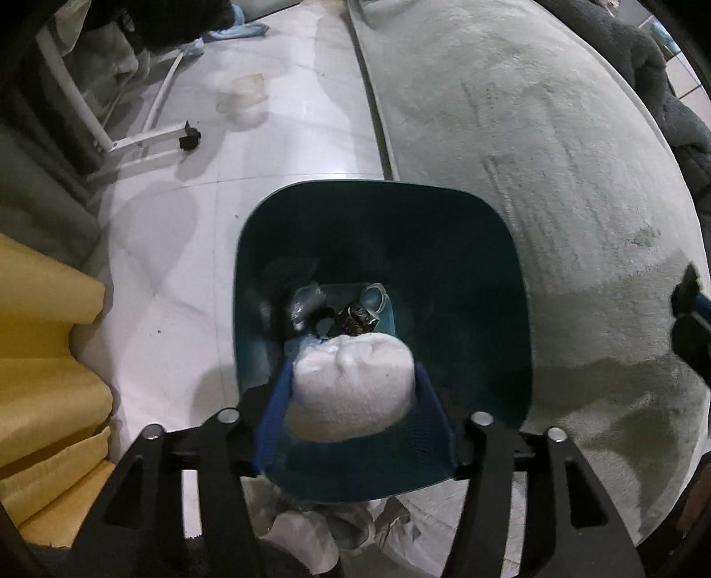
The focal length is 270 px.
1. How far does the round-cornered teal bin located at column 511, row 276 lie from the point of view of this shot (mm)?
212 mm
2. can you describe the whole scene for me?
a black gripper with blue fingers is holding a white, soft-looking item over a dark teal bin with a few small things at the bottom. the bin is surrounded by a pale shiny floor, a big light grey fabric surface on the right and yellow fabric on the left. there's also a white metal frame with a black caster near the top left.
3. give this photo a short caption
gripper holding a white bundle over a bin
4. depth from camera for the surface at column 488, row 415
Use mm.
75 mm
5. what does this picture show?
it shows a two-fingered gripper holding a soft white object above an open dark bin, with fabric and a pale floor around it.
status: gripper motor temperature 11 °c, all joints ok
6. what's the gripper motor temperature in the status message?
11 °c
